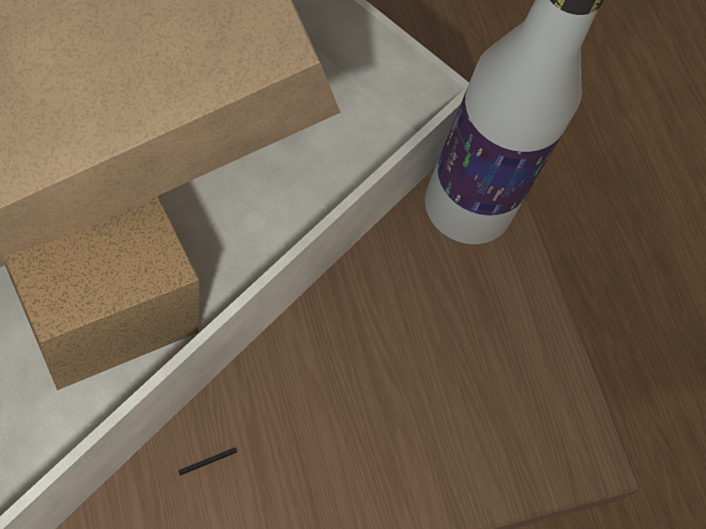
[request] does the spot at pixel (608, 188) sit closer to the lens than the spot at pixel (300, 294) does
True or false?
[reply] False.
[request] Would you say the spot at pixel (214, 376) is behind the spot at pixel (251, 123), depth-wise, from the camera's view? True or false?
[reply] True.
[request] What's the distance from my viewpoint to the spot at pixel (163, 424)? Measure in inches. Tell me briefly.
[reply] The camera is 23.6 inches from the spot at pixel (163, 424).
